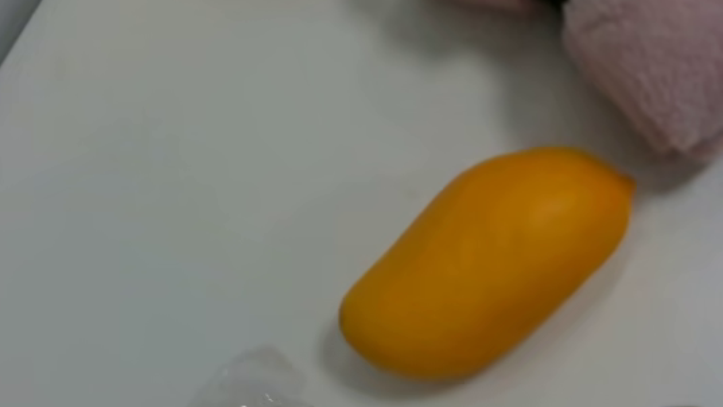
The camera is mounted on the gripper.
Q1. How much is the width of the mango?
[A] 97 mm
[B] 63 mm
A1. B

Q2. How long is the mango, as best you can tell?
[A] 113 mm
[B] 290 mm
[C] 181 mm
A2. A

Q3. depth from camera for the mango
[A] 302 mm
[B] 596 mm
A3. A

